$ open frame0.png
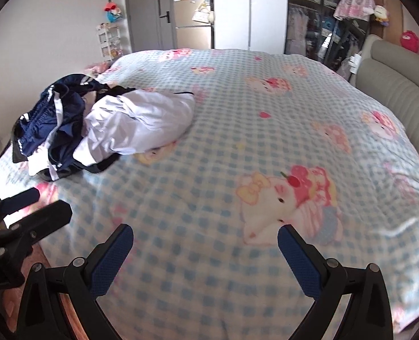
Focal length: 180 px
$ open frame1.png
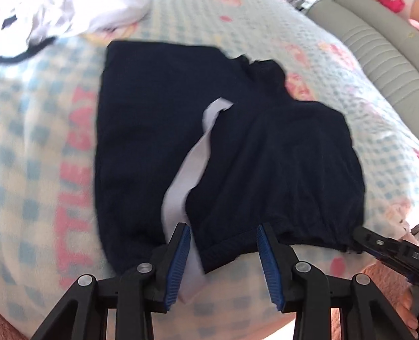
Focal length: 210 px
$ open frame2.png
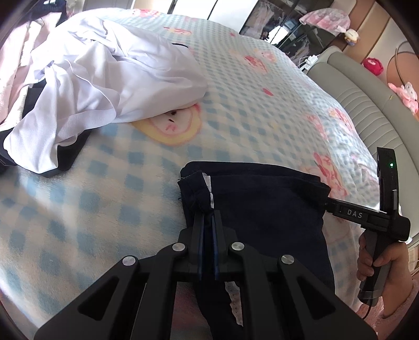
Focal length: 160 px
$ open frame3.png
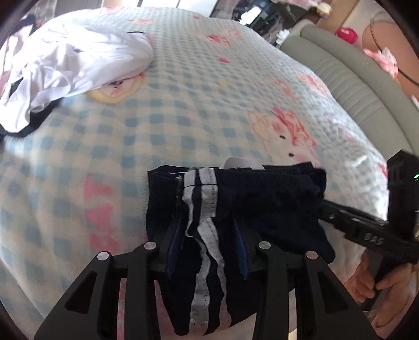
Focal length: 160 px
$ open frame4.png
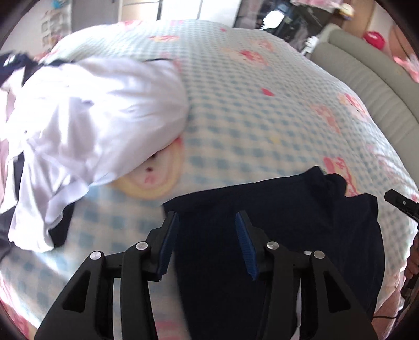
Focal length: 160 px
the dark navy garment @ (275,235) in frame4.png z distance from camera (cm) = 14
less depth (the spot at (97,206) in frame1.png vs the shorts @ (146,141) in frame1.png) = spot at (97,206) in frame1.png
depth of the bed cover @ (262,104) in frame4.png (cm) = 30
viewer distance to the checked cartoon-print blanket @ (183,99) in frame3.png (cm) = 20
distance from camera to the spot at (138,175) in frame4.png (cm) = 16
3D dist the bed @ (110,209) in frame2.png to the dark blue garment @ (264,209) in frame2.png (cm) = 13
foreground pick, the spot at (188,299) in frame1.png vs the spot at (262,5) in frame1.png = spot at (188,299) in frame1.png
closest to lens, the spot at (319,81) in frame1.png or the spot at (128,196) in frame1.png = spot at (128,196) in frame1.png
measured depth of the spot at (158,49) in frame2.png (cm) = 18
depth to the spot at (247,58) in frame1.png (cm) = 29
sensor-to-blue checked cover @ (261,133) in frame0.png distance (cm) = 42
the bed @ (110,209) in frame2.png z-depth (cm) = 9
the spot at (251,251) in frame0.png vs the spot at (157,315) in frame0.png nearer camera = spot at (157,315) in frame0.png
